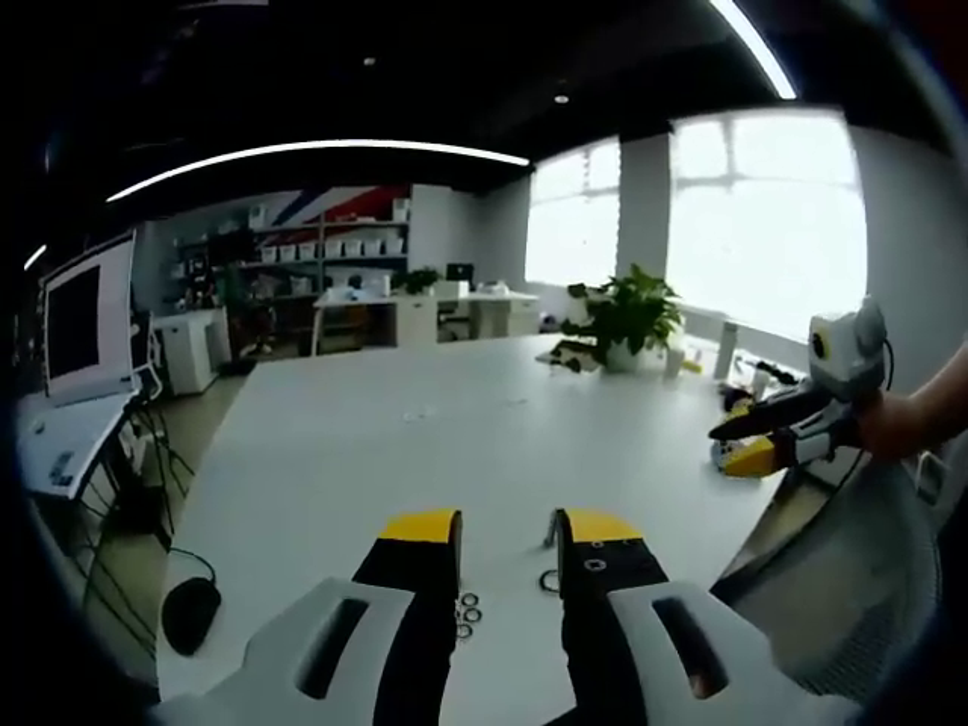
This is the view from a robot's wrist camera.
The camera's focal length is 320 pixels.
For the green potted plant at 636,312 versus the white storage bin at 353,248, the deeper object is the white storage bin.
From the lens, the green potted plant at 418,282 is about 329 cm away.
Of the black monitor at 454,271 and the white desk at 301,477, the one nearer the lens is the white desk.
